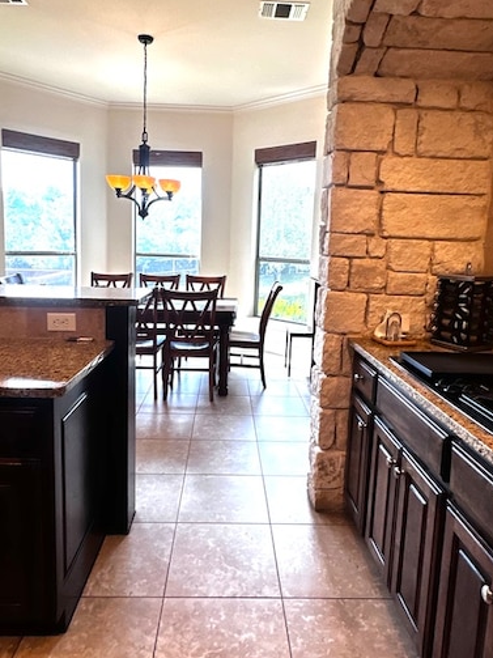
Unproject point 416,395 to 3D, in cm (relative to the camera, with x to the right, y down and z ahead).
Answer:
(55, 21, 156)

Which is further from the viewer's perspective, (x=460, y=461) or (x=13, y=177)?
(x=13, y=177)

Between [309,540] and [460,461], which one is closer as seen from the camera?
[460,461]

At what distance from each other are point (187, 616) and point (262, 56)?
428 centimetres

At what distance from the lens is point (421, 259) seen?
2.28 m

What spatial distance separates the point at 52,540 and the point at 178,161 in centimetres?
518

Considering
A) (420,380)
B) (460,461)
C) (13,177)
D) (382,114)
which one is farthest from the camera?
(13,177)

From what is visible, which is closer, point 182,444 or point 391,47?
point 391,47

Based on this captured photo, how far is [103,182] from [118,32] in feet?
8.05

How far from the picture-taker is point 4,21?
354 centimetres

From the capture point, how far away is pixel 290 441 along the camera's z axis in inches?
132

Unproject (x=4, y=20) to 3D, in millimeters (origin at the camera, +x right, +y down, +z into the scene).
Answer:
(-1908, -2440, 3515)

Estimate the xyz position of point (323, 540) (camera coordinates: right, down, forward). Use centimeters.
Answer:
(36, 98, 230)

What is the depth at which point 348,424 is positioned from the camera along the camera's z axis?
2.42 metres

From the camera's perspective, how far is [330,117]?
2251 mm

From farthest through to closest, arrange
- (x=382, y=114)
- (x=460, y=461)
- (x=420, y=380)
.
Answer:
1. (x=382, y=114)
2. (x=420, y=380)
3. (x=460, y=461)

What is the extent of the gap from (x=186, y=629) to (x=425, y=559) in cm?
88

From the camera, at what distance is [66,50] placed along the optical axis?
407cm

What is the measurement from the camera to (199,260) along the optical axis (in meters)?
6.15

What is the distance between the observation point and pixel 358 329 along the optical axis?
91.9 inches

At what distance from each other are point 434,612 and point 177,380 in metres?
3.52

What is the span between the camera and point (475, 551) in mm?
1242

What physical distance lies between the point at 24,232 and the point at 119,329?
4088 millimetres
